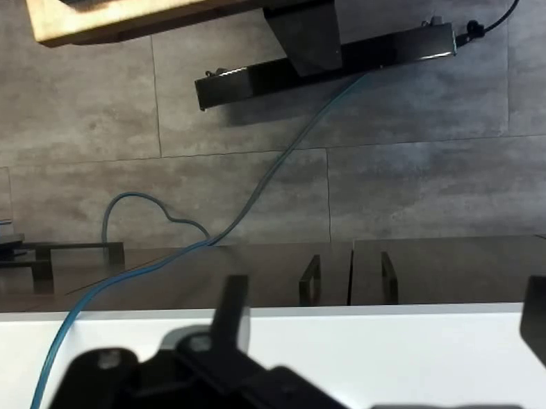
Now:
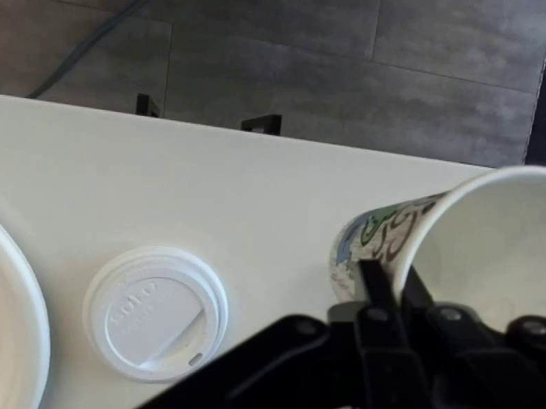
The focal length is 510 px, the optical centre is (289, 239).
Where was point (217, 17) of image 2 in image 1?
[361, 134]
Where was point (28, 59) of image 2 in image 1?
[226, 199]
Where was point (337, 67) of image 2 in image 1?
[476, 148]
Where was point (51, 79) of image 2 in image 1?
[243, 211]
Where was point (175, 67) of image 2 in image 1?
[333, 181]
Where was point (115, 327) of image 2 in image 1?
out of view
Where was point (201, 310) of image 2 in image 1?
out of view
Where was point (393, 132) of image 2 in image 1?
[544, 196]
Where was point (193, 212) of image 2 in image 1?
[339, 369]
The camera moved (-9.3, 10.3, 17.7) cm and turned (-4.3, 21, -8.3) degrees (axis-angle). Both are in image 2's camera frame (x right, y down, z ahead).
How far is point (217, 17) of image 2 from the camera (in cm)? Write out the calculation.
Match in image 1: (361, 134)
Lens distortion: small
Corrected for the turn = (361, 134) rotated by (4.3, -21, 8.3) degrees = (190, 90)
Shift in y = 90 - 17 = 73 px
Pixels from centre = 90 - 239 = -149 px
Depth = (focal length × move down - pixels from centre × move ahead) / shift = (510 × 10.3 - (-149) × 17.7) / 73 = (5253 - (-2637.3)) / 73 = 7890.3 / 73 = 108.1 cm
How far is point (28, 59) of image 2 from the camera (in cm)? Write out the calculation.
Match in image 1: (226, 199)
Lens distortion: small
Corrected for the turn = (226, 199) rotated by (4.3, -21, 8.3) degrees = (27, 128)
Shift in y = 128 - 59 = 69 px
Pixels from centre = 128 - 239 = -111 px
Depth = (focal length × move down - pixels from centre × move ahead) / shift = (510 × 10.3 - (-111) × 17.7) / 69 = (5253 - (-1964.7)) / 69 = 7217.7 / 69 = 104.6 cm
